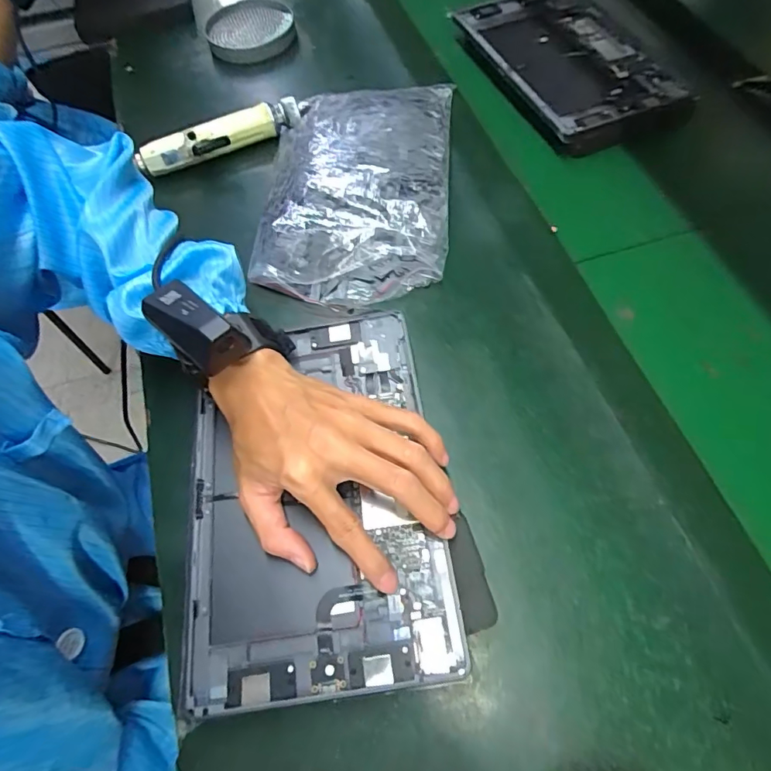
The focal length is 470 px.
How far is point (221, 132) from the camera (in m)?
0.476
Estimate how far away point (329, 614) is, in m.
0.319
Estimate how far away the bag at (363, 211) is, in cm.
46.3
